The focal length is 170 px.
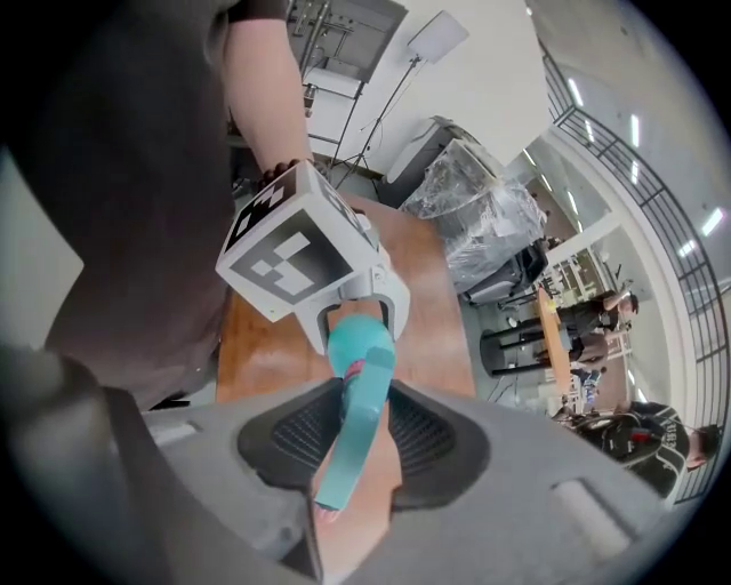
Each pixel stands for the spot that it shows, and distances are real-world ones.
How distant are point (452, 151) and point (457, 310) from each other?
29.66 inches

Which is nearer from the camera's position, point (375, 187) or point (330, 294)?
point (330, 294)

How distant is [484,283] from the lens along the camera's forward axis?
1.33m

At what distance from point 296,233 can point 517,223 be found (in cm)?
92.0

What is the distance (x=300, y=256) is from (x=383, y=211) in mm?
507

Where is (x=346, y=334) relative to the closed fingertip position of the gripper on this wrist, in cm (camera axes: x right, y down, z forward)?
(-1.6, -0.8, 7.4)

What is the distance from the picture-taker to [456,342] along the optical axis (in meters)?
0.45

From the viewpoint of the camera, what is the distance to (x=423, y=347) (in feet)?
1.29

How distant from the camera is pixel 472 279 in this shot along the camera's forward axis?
1.07m

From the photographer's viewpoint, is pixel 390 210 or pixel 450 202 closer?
pixel 390 210

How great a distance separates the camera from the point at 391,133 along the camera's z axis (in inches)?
49.98

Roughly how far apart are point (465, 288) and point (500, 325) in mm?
1176

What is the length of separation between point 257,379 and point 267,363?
0.03 m

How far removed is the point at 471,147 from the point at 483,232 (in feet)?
1.40

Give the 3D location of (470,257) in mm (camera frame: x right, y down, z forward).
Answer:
(540, -182, 827)

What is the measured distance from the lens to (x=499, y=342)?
1.68m

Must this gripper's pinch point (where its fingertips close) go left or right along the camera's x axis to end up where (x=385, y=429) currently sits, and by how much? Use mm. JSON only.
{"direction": "right", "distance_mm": 42}

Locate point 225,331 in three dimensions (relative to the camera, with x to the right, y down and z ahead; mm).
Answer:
(-247, 70, 247)

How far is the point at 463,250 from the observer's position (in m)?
0.79

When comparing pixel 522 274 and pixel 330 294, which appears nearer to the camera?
pixel 330 294

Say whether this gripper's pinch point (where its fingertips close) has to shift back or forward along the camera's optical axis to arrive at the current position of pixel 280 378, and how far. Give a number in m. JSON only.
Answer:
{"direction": "forward", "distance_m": 0.152}

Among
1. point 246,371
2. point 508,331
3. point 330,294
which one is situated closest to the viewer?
point 330,294

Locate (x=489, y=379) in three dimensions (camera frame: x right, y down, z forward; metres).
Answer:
(1.238, 0.896, 1.435)

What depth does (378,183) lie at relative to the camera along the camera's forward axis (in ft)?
5.65

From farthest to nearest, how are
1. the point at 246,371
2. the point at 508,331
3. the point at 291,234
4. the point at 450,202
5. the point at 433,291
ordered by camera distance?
the point at 508,331, the point at 450,202, the point at 433,291, the point at 246,371, the point at 291,234

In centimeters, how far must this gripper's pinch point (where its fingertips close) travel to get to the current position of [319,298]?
7.9

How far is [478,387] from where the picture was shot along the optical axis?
1336 mm
